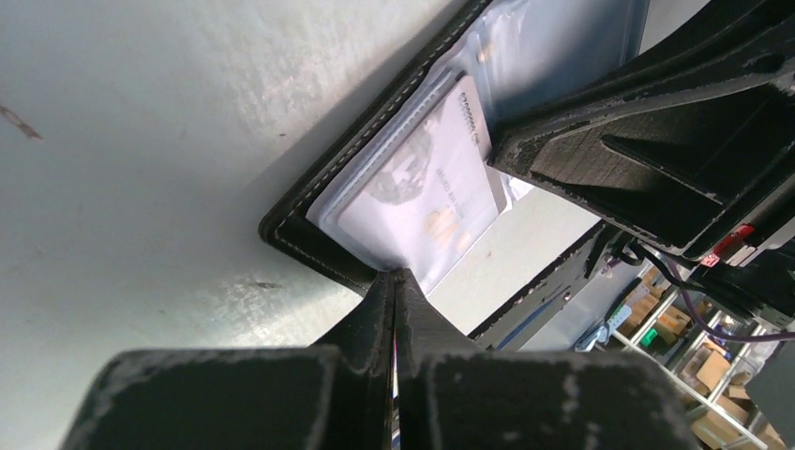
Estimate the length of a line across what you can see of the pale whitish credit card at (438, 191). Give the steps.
True size ≈ 5.8 cm
Opposite edges: (368, 263), (490, 139)
Size in the image = √((490 − 368)² + (263 − 139)²) = 174 px
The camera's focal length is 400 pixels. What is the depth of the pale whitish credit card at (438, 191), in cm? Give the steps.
Depth = focal length × true size ÷ size in the image = 400 × 5.8 ÷ 174 = 13.3 cm
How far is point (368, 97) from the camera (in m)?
0.102
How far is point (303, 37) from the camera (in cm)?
8.2
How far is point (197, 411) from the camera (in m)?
0.030
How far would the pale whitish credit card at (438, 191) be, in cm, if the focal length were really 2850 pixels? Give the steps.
Depth = focal length × true size ÷ size in the image = 2850 × 5.8 ÷ 174 = 95.0 cm
